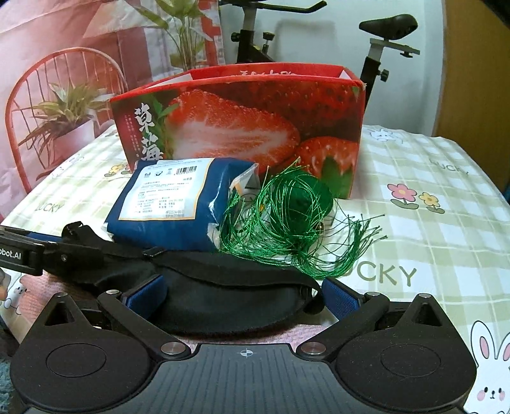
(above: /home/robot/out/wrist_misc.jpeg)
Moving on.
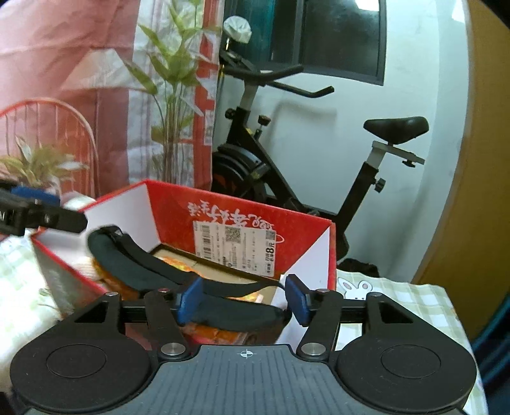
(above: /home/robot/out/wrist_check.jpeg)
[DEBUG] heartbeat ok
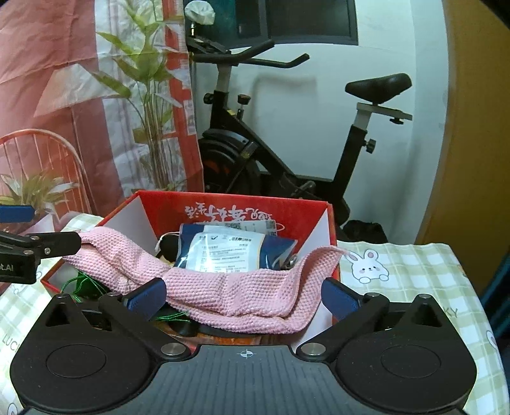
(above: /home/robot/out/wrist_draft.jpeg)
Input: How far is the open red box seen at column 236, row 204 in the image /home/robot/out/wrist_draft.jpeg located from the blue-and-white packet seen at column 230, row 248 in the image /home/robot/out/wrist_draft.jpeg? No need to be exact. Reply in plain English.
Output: Just about 8cm.
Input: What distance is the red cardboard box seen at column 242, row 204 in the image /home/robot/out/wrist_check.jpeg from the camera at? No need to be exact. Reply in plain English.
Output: Approximately 33cm.
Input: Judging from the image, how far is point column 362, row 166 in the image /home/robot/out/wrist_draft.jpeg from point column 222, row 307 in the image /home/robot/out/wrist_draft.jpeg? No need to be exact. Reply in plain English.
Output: roughly 106cm
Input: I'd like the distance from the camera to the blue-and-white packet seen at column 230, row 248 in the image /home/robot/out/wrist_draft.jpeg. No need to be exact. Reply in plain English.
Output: 28cm.
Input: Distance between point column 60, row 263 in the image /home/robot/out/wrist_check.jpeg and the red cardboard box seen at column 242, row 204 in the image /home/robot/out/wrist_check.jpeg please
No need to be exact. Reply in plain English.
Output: 24cm
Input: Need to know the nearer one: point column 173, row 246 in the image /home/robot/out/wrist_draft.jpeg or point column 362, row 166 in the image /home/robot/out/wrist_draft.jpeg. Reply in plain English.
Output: Point column 173, row 246 in the image /home/robot/out/wrist_draft.jpeg is nearer.
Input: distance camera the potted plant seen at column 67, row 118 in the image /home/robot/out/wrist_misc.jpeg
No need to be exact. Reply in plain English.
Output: 49cm from the camera.
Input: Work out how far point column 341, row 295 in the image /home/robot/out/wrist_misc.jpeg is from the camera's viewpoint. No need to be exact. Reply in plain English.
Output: Its depth is about 11cm.
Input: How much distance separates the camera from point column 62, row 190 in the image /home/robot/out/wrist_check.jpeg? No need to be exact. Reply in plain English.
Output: 53cm from the camera.
